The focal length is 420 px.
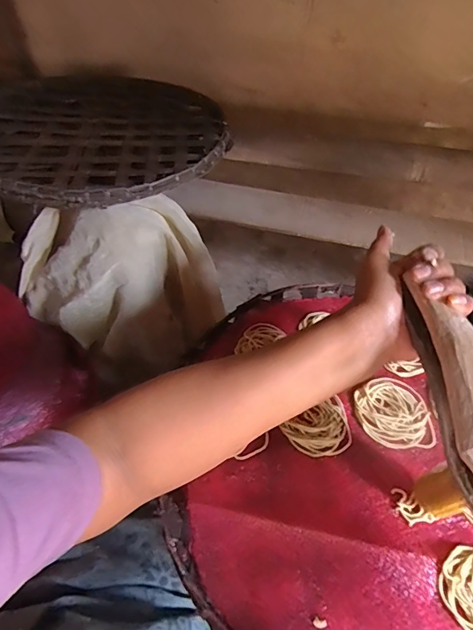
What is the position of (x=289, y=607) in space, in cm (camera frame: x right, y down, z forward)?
(3.9, 22.0, 33.0)

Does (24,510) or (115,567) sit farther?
(115,567)

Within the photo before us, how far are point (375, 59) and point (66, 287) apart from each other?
2.568 feet

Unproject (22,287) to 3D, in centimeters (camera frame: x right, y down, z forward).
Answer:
(-37.0, -4.8, 70.6)

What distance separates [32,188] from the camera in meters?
0.500

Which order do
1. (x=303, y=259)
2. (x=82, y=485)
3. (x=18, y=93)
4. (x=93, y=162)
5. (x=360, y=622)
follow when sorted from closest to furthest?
(x=82, y=485) < (x=360, y=622) < (x=93, y=162) < (x=18, y=93) < (x=303, y=259)

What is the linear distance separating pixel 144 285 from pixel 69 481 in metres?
0.370

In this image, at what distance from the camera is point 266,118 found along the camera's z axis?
1.011m

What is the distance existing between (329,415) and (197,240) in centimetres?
36.1

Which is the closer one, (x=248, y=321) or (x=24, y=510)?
(x=24, y=510)

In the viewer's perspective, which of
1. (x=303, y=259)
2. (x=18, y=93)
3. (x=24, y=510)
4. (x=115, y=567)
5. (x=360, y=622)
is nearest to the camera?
(x=24, y=510)

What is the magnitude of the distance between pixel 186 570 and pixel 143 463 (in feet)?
0.345

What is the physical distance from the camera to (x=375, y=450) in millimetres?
409

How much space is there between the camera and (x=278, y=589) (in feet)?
1.101

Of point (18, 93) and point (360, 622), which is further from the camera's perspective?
point (18, 93)

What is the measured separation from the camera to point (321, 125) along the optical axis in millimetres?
972

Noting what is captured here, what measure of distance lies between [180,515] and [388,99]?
0.922 m

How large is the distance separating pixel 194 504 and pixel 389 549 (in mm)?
162

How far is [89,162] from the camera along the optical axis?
565 millimetres

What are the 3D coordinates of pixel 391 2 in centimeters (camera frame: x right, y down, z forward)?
(30.2, -61.1, 78.5)

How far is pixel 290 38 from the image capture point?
2.897 ft

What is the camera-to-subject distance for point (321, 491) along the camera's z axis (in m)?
0.386

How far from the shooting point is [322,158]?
28.84 inches
